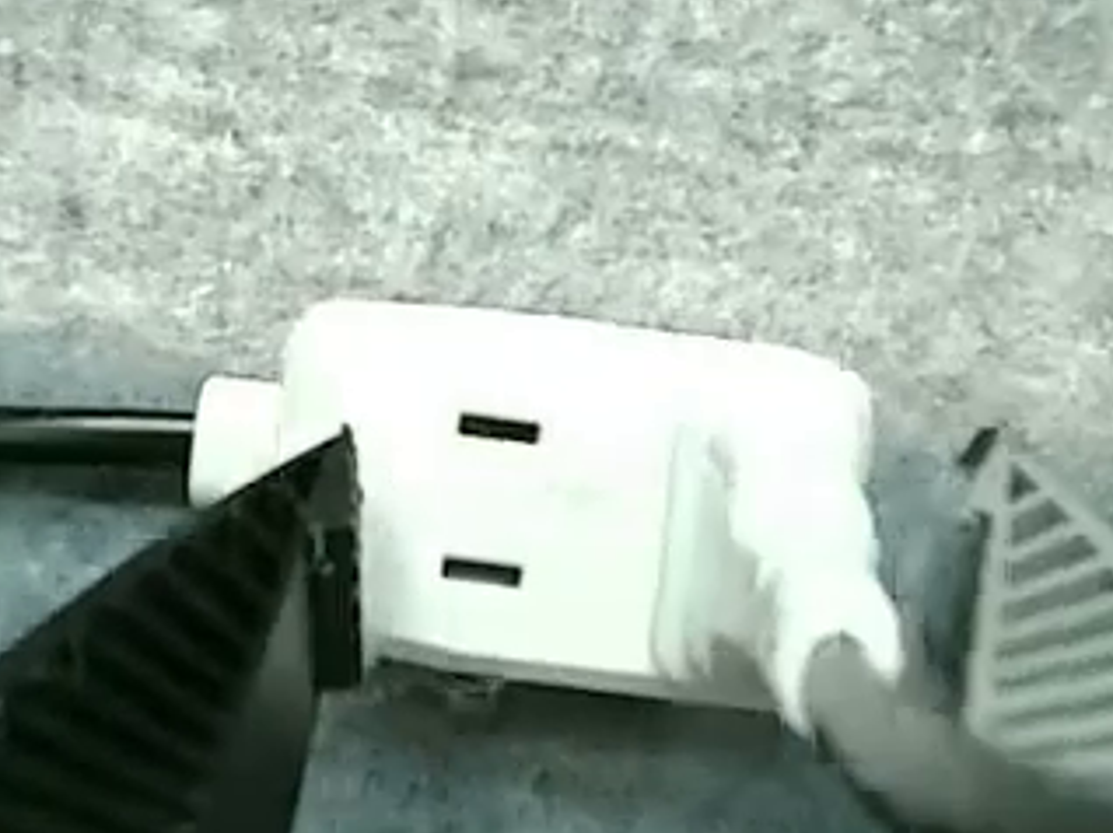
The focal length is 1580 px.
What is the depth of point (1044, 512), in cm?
12.4
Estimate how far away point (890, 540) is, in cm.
15.0
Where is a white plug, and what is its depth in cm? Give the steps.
Position in the image: (607, 505)
Edges: (529, 680), (580, 323)
Span in pixels = sqrt((580 - 529)^2 + (680 - 323)^2) = 361 px
Physical span: about 3.0 cm
Depth = focal length * physical span / span in pixels = 1580 * 3.0 / 361 = 13.1 cm
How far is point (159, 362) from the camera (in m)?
0.15
